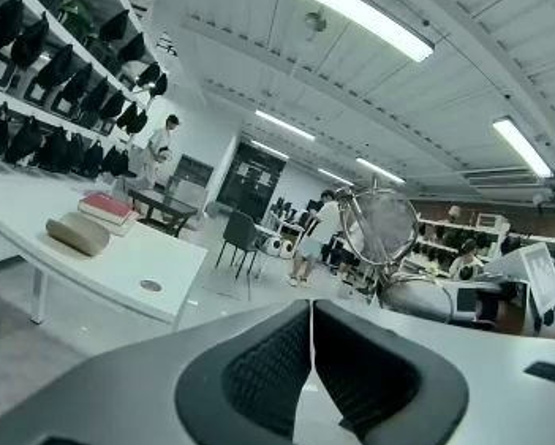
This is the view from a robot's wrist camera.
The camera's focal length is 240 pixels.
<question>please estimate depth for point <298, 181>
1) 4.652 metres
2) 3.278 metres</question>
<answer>1) 4.652 metres</answer>
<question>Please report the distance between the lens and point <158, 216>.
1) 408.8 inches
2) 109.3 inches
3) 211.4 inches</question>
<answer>2) 109.3 inches</answer>
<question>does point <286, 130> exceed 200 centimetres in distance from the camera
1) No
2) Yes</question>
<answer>2) Yes</answer>
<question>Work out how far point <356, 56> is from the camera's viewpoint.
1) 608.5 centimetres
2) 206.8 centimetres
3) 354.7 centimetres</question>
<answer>2) 206.8 centimetres</answer>
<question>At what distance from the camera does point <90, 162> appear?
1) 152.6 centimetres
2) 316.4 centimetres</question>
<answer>1) 152.6 centimetres</answer>
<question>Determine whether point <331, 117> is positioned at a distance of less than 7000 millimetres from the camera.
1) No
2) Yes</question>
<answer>2) Yes</answer>
